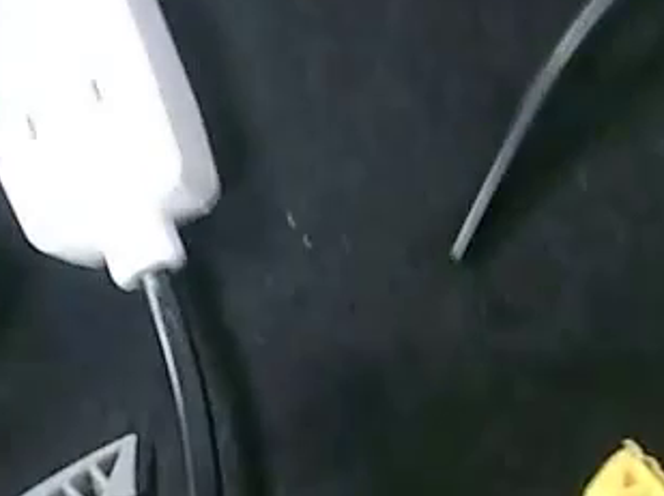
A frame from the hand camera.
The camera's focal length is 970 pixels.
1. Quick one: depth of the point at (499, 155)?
About 0.146 metres.
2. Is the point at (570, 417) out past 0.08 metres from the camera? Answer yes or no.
Yes.
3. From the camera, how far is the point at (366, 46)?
About 0.156 metres.
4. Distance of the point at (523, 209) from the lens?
About 0.145 metres.
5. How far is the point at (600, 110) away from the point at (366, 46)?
About 0.036 metres.
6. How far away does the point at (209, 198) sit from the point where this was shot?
About 0.149 metres.
